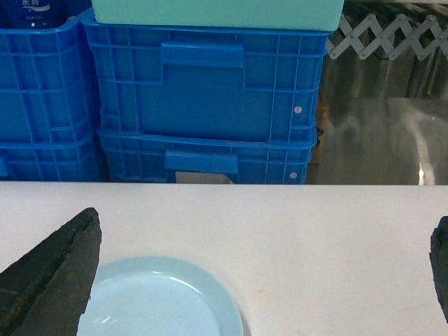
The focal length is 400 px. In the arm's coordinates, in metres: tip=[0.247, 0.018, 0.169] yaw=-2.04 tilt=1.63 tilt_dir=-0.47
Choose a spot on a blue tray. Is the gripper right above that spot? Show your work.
Blue tray: pixel (157, 316)
Going straight down, the gripper lands: below the image
Error right in the image ≈ -0.074 m
Error up in the image ≈ 0.170 m
Image right, in the arm's axes = (cos(yaw), sin(yaw)) = (cos(-2.04), sin(-2.04)) = (-0.452, -0.892)
Image up, in the arm's axes = (-sin(yaw), cos(yaw)) = (0.892, -0.452)
Move = error right × image right + error up × image up = -0.074 × (-0.452, -0.892) + 0.170 × (0.892, -0.452) = (0.185, -0.011) m
New position = tip + move = (0.247, 0.018) + (0.185, -0.011) = (0.432, 0.007) m
Distance to move = √(0.185² + (-0.011)²) = 0.185 m
Lined up (within 0.02 m)? 0.185 ≥ 0.02, so no
